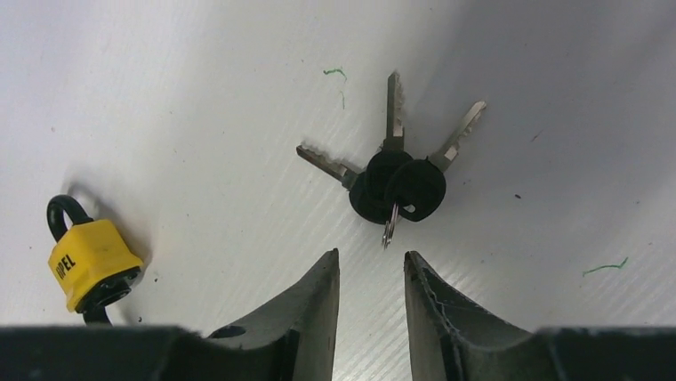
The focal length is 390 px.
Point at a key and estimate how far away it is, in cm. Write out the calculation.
Location: (373, 209)
Endpoints: (320, 154), (388, 219)
Size in the image = √((388 - 320)² + (219 - 154)²) = 94 px
Physical size ≈ 4.3 cm
Depth = focal length × physical size / size in the image = 390 × 4.3 / 94 = 17.8 cm
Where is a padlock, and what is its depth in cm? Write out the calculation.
Location: (95, 267)
Endpoints: (61, 288), (107, 220)
Size in the image = √((107 - 61)² + (288 - 220)²) = 82 px
Physical size ≈ 4.5 cm
Depth = focal length × physical size / size in the image = 390 × 4.5 / 82 = 21.4 cm
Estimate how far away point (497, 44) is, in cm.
14.3
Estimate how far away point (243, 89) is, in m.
0.18
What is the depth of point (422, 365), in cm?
9.2
